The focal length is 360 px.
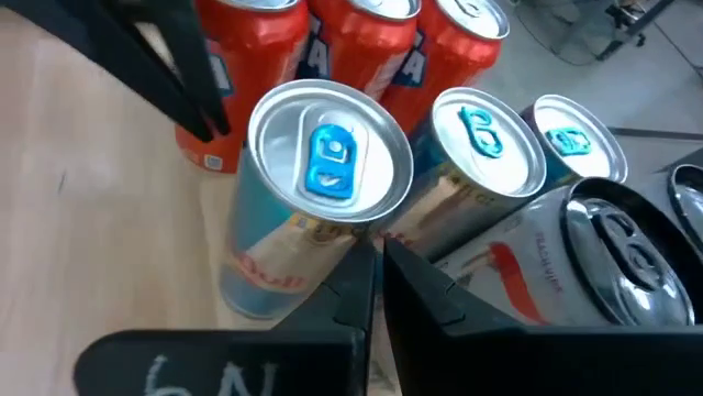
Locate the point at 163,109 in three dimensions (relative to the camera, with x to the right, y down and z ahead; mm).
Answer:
(-52, -24, 101)

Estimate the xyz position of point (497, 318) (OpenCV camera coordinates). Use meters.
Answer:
(0.025, 0.021, 0.061)

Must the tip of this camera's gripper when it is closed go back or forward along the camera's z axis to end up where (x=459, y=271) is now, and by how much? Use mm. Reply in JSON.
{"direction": "forward", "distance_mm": 19}

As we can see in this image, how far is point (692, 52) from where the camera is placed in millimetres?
3715

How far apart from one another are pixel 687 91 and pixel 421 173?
452.0cm

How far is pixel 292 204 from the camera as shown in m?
0.094

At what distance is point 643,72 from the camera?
3139mm

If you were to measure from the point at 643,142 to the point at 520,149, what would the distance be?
309.9 cm

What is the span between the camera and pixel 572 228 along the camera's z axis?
9.7 cm

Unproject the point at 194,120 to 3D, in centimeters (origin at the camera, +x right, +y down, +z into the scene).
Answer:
(-4.6, -2.2, 10.6)

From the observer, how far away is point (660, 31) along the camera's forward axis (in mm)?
3746

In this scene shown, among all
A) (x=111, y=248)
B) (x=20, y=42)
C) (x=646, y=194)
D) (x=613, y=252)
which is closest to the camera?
(x=613, y=252)

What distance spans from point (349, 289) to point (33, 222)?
0.251 meters

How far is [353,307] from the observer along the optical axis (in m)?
0.064

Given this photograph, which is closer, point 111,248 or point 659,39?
point 111,248

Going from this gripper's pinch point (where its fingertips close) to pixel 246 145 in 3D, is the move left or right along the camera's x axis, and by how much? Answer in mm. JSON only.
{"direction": "left", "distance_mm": 39}

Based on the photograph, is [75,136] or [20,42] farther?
[20,42]

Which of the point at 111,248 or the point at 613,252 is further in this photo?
the point at 111,248

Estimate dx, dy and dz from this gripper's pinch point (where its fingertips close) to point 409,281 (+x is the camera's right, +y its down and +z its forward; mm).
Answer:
(2, 0, -34)

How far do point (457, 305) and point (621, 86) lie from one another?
361.7 centimetres

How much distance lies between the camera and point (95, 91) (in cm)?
28.3

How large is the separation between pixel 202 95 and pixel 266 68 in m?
0.069

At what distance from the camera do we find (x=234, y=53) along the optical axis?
0.154 metres

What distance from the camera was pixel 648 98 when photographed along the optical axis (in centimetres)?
289.7

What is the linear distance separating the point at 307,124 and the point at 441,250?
0.085 m

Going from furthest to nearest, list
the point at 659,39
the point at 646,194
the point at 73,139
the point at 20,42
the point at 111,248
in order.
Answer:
the point at 659,39 → the point at 20,42 → the point at 73,139 → the point at 111,248 → the point at 646,194

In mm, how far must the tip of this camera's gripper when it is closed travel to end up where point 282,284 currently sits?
48
